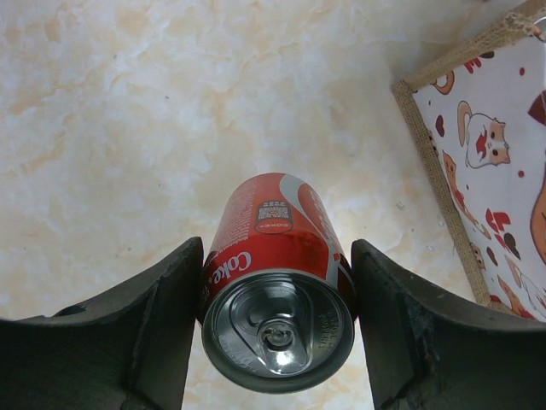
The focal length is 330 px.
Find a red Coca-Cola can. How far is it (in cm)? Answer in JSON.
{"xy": [277, 313], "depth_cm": 11.1}
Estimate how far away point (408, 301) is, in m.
0.083
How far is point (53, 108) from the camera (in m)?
0.302
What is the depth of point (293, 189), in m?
0.160
